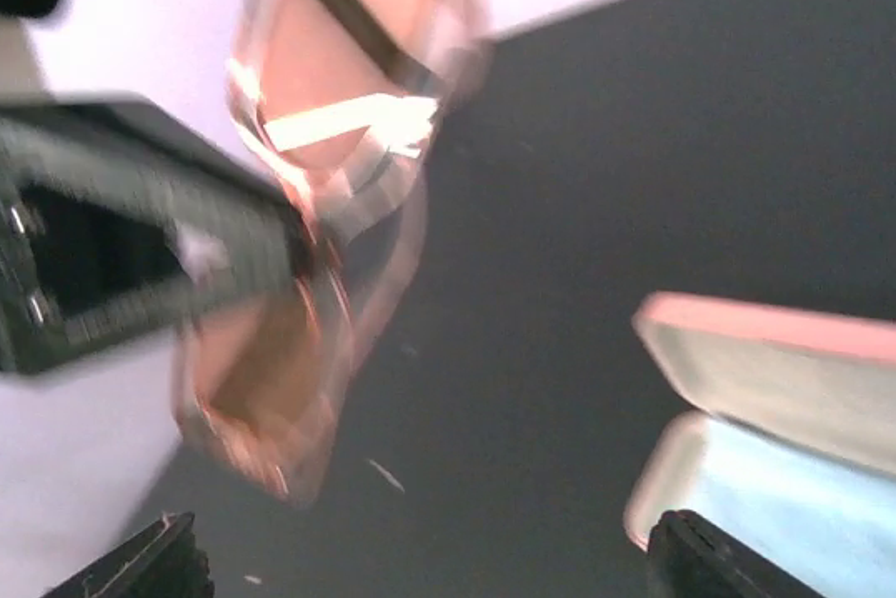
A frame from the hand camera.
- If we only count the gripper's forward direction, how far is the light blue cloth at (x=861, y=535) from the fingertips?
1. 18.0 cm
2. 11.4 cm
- 2. 11.4 cm
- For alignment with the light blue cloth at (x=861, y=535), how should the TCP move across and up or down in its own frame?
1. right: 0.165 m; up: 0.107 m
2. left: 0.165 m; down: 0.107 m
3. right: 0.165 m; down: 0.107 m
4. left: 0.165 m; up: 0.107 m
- 3. right: 0.165 m; down: 0.107 m
